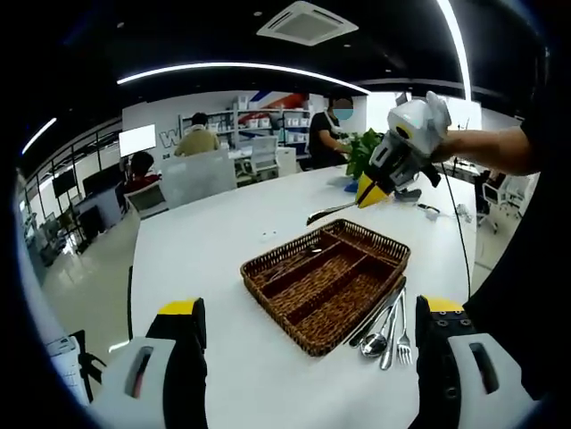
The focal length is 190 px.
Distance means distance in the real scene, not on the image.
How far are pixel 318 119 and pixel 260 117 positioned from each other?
174.91 inches

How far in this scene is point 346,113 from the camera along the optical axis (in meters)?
1.478

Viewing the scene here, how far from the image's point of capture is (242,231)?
618mm

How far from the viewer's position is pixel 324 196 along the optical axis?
0.908 meters

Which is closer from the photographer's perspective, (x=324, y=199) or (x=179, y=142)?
(x=324, y=199)

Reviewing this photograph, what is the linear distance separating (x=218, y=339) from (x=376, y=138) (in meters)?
0.932

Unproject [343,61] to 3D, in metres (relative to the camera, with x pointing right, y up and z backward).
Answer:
(0.982, 3.877, -3.305)

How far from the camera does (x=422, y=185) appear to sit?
1.118 metres

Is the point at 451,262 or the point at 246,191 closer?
the point at 451,262

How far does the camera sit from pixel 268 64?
312.4 cm

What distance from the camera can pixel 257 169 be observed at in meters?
2.849

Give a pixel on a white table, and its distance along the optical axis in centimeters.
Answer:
[223, 259], 48.2 centimeters

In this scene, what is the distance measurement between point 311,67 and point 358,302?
5.348 meters

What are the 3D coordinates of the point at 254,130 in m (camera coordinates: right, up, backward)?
(-1.487, 2.768, -5.202)

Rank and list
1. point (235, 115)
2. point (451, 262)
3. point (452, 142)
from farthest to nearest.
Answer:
point (235, 115) > point (451, 262) > point (452, 142)

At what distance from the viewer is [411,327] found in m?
0.273

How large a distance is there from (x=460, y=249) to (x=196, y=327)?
70.6cm

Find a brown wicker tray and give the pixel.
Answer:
(326,281)

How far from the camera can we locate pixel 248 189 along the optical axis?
1042 mm
